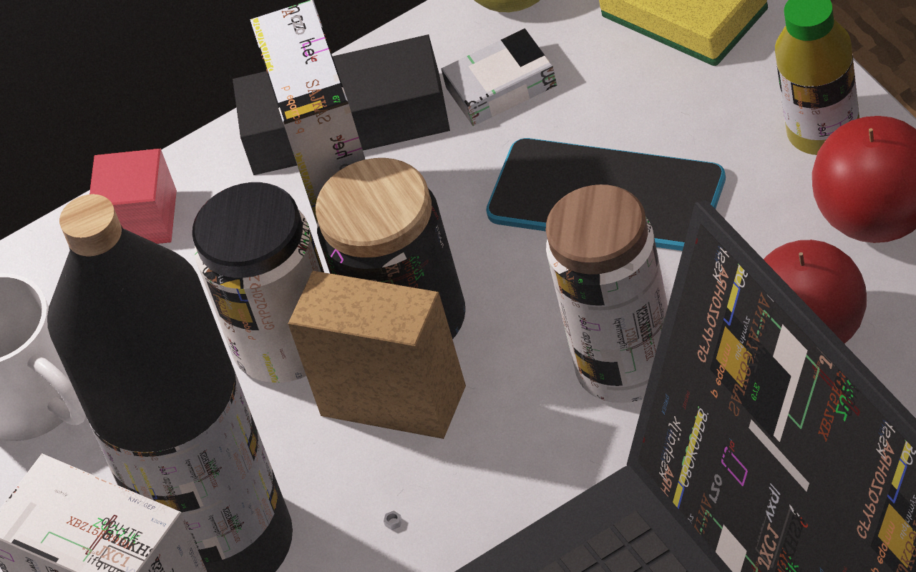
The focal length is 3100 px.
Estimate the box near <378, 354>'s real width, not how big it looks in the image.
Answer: approximately 0.11 metres
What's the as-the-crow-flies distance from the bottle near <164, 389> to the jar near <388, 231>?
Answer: approximately 0.22 metres
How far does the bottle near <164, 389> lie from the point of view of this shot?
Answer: approximately 1.71 metres
